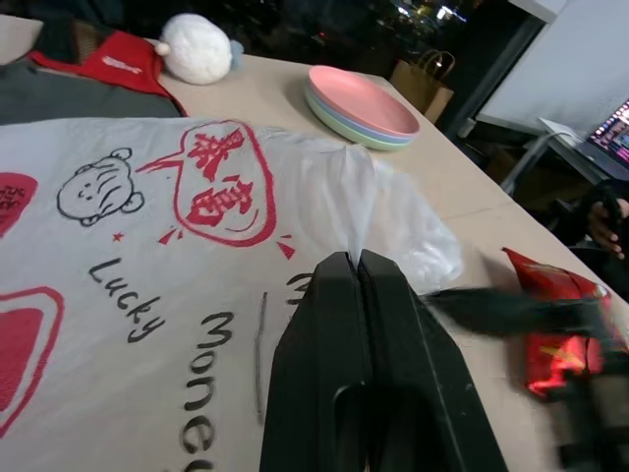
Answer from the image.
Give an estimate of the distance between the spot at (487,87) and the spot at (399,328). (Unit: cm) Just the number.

130.8

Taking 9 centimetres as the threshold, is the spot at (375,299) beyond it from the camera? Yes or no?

no

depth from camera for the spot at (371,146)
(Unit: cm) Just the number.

54.8

